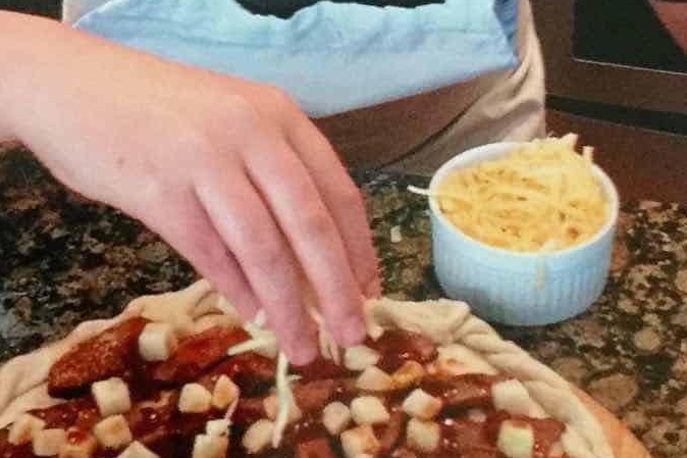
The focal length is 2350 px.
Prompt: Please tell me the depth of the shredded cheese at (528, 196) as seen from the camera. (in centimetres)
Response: About 116.9 centimetres.

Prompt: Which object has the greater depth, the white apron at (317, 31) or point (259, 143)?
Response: That would be the white apron at (317, 31).

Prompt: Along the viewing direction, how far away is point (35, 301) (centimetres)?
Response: Point (35, 301) sits about 117.5 centimetres away.

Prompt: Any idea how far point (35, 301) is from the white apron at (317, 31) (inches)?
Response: Straight line: 9.2 inches.

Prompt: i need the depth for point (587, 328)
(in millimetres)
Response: It's 1155 millimetres away.

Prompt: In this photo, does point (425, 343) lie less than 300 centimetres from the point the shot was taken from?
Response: yes

